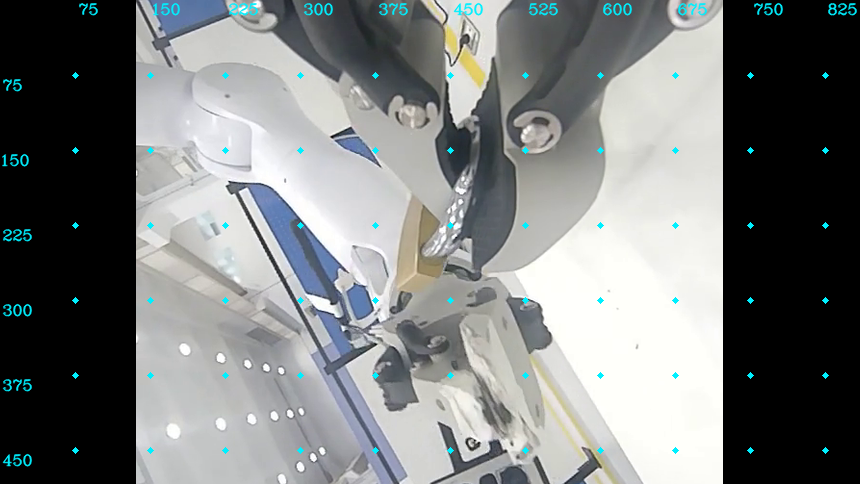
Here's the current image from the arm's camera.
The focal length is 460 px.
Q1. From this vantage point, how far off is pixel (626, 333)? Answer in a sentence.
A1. In camera coordinates, pixel (626, 333) has a depth of 48.2 centimetres.

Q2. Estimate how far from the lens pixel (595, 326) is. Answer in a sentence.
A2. From the lens, pixel (595, 326) is about 54.7 centimetres away.

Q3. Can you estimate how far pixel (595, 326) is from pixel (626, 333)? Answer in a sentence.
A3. Going straight from pixel (626, 333) to pixel (595, 326) covers 6.6 centimetres.

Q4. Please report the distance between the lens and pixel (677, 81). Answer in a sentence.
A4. From the viewpoint of this photo, pixel (677, 81) is 27.1 centimetres away.

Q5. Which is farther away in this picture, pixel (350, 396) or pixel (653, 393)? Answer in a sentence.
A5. Of the two, pixel (350, 396) and pixel (653, 393), the farther is pixel (350, 396).

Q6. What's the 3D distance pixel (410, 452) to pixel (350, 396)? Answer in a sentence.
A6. The vector from pixel (410, 452) to pixel (350, 396) has a length of 50.9 centimetres.

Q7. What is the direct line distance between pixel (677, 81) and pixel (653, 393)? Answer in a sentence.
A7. The straight-line distance between pixel (677, 81) and pixel (653, 393) is 35.2 centimetres.

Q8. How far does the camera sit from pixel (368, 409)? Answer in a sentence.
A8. From where the picture was taken, pixel (368, 409) is about 293.7 centimetres away.

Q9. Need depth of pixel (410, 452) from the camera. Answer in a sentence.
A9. The distance from the camera to pixel (410, 452) comes out to 284.8 centimetres.

